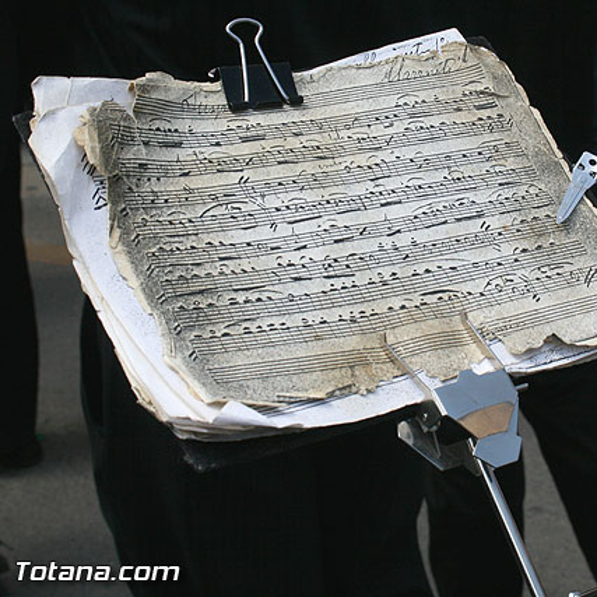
How wide is the black binder clip located at column 256, row 77, for grasping purposes?
About 2.8 cm.
